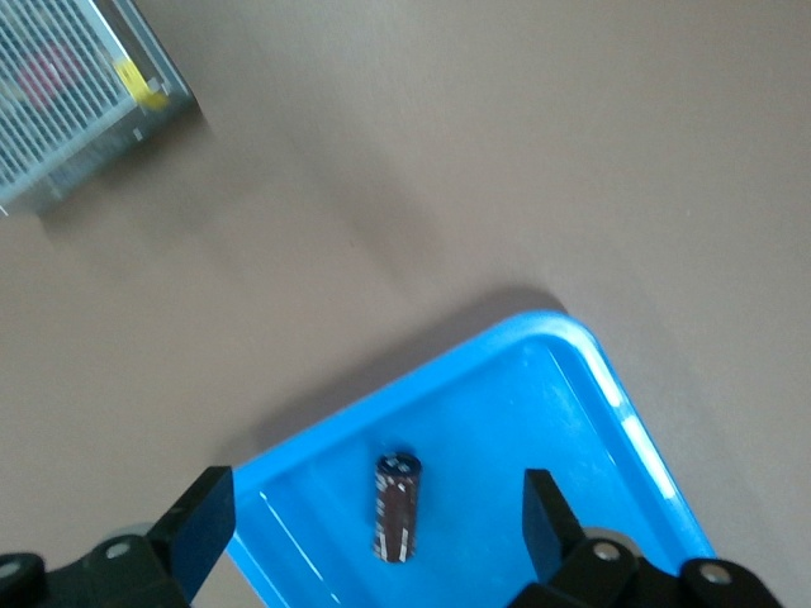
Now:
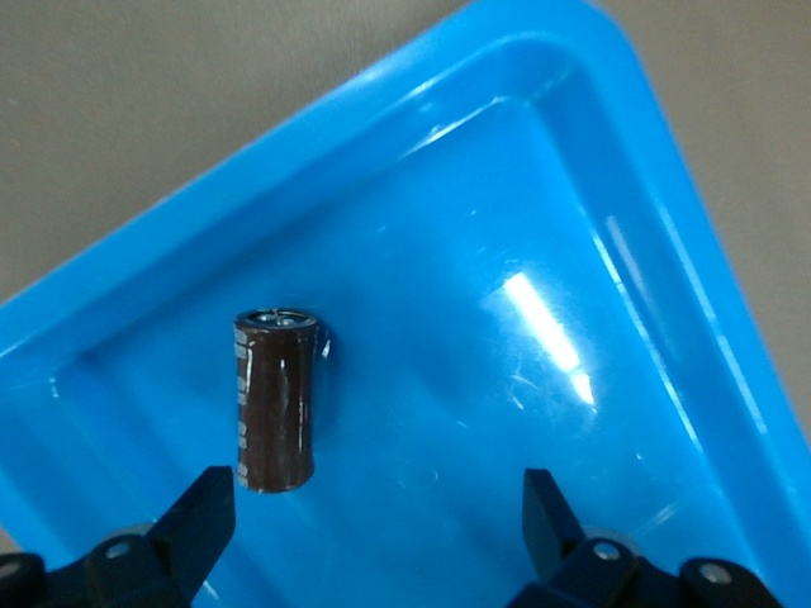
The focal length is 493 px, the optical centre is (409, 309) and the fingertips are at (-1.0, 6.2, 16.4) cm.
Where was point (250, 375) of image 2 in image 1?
[384, 498]
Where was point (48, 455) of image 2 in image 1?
[265, 537]
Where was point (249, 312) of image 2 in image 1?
[379, 456]
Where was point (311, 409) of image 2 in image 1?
[416, 514]
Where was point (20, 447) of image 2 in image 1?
[253, 534]
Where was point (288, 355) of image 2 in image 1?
[406, 488]
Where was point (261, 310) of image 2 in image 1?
[387, 455]
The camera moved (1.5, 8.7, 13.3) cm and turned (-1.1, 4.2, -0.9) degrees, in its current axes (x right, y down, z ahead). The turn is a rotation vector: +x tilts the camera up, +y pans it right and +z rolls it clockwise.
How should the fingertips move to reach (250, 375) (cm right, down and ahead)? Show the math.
In image 1: (384, 498)
Lens distortion: small
Without the rotation = (384, 498) rotated by (1.1, -4.2, 0.9) degrees = (345, 488)
Shift in y = 488 − 375 = 113 px
Pixels from centre = 488 − 309 = 179 px
Depth = (focal length × move down − pixels from centre × move ahead) / shift = (493 × 8.7 − 179 × 13.3) / 113 = (4289.1 − 2380.7) / 113 = 1908.4 / 113 = 16.9 cm
Right of the camera = (x − centre x) × depth / focal length = (250 − 409) × 16.9 / 493 = -5.5 cm
Down from the camera = (y − centre y) × depth / focal length = (375 − 309) × 16.9 / 493 = 2.3 cm
From the fingertips = (right, down, depth) − fingertips = (-5.5, 2.3, 16.9) − (-1.0, 6.2, 16.4) = (-4.5, -3.9, 0.5) cm
Is that point where the fingertips would close? no
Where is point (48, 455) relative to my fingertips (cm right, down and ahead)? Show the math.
In image 1: (265, 537)
Lens distortion: small
Without the rotation = (265, 537) rotated by (1.1, -4.2, 0.9) degrees = (223, 528)
Shift in x = 223 − 48 = 175 px
Pixels from centre = 223 − 409 = -186 px
Depth = (focal length × move right − pixels from centre × move ahead) / shift = (493 × 1.5 − (-186) × 13.3) / 175 = (739.5 − (-2473.8)) / 175 = 3213.3 / 175 = 18.4 cm
Right of the camera ≈ -13.7 cm
Down from the camera ≈ 5.5 cm
From the fingertips = (right, down, depth) − fingertips = (-13.7, 5.5, 18.4) − (-1.0, 6.2, 16.4) = (-12.7, -0.7, 2.0) cm
Is that point where the fingertips would close? no
